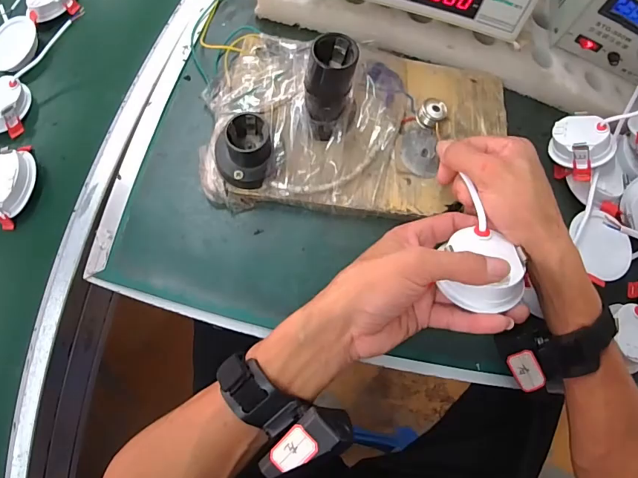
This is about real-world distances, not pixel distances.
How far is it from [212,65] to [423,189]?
0.24 m

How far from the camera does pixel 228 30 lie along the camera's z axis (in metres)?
0.45

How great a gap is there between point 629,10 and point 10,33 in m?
0.71

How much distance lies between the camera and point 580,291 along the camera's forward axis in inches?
11.51

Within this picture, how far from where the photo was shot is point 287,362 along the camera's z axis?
290mm

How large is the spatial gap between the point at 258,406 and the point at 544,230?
0.761 ft

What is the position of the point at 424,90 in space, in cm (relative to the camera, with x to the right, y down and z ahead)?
(10.1, -14.4, 41.6)

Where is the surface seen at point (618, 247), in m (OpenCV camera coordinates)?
(0.285, 0.014, 0.369)

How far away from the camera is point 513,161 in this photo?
0.32m

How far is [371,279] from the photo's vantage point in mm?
283

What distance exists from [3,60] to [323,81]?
0.42m

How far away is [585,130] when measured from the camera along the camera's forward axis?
380 mm

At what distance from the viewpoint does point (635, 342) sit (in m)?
0.35

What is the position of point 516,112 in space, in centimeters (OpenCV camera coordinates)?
(20.5, -13.0, 43.1)

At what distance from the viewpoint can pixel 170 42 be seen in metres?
0.44

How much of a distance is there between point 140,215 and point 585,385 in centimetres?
39.9

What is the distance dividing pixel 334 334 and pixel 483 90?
294 millimetres

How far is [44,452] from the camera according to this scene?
1.182 ft
